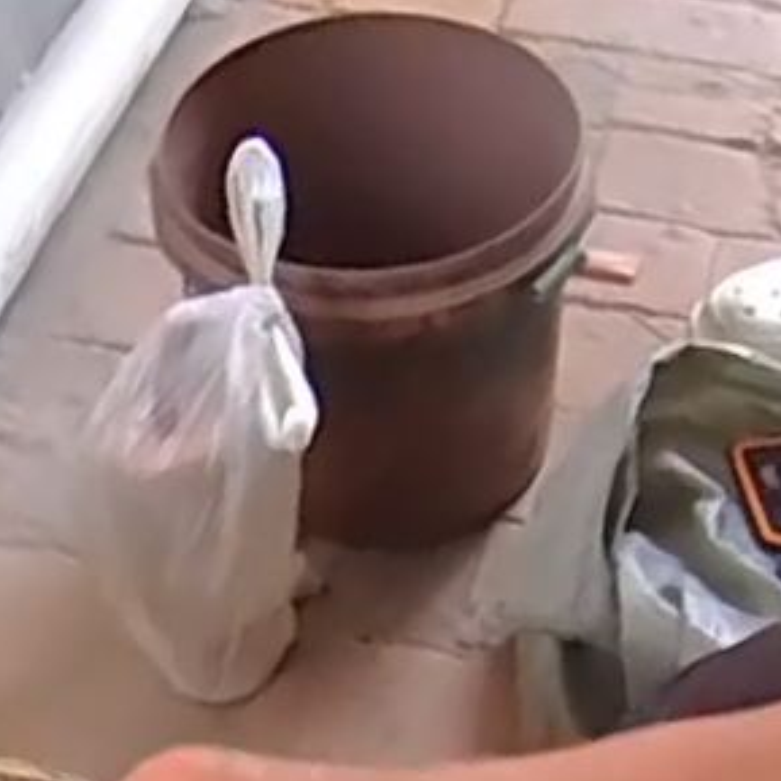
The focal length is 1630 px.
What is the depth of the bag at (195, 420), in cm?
93.7
